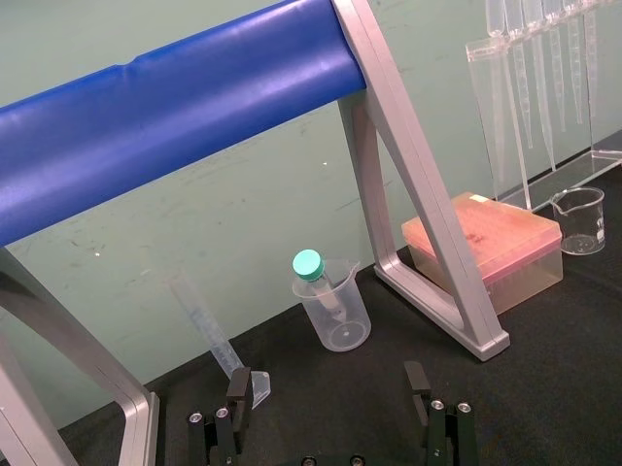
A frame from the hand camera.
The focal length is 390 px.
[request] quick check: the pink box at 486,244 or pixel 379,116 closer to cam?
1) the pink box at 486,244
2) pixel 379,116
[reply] 2) pixel 379,116
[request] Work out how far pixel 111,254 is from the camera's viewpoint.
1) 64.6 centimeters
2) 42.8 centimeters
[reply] 1) 64.6 centimeters
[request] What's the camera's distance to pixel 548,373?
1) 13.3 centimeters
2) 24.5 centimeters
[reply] 2) 24.5 centimeters
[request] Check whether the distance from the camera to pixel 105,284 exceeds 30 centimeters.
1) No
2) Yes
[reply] 2) Yes
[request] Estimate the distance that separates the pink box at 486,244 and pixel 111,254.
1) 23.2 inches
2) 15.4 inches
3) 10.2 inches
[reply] 1) 23.2 inches
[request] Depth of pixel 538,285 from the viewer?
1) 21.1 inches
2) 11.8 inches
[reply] 2) 11.8 inches
